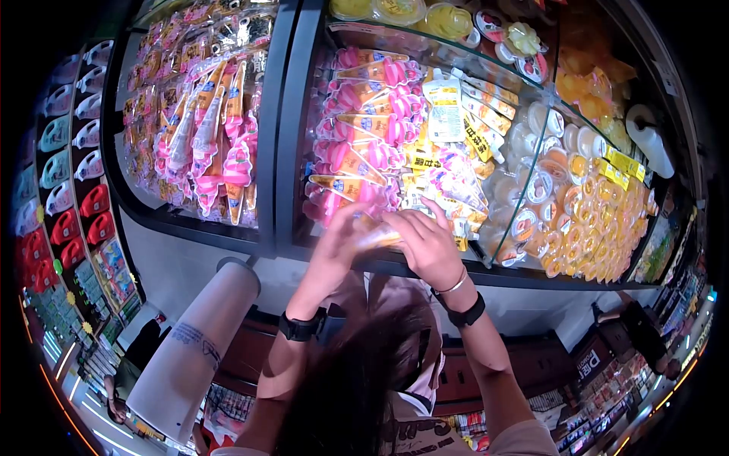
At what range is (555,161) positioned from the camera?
0.32 meters

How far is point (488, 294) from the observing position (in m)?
1.37

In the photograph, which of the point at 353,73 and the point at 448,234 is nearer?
the point at 448,234

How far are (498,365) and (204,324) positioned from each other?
451 mm

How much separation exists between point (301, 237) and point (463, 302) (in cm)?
30.2

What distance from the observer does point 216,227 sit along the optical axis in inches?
15.61

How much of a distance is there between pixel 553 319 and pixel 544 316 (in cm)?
29.3

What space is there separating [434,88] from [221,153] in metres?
0.39

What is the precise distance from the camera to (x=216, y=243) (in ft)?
1.30

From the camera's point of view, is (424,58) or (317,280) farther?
(424,58)

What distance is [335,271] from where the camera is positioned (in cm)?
28.9

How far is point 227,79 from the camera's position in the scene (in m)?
0.28

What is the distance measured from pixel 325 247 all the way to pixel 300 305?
8.5 cm

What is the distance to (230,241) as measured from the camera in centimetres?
39.0

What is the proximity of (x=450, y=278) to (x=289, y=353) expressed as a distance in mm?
251

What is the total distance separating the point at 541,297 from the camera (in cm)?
155.5

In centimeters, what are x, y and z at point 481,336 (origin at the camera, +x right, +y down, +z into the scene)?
(18.0, 16.2, 30.5)

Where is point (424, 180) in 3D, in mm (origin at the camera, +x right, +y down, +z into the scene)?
(122, -108, 469)

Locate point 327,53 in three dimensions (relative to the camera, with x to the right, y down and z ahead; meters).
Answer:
(-0.075, -0.350, 0.355)

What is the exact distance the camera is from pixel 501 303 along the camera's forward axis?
1.51 metres
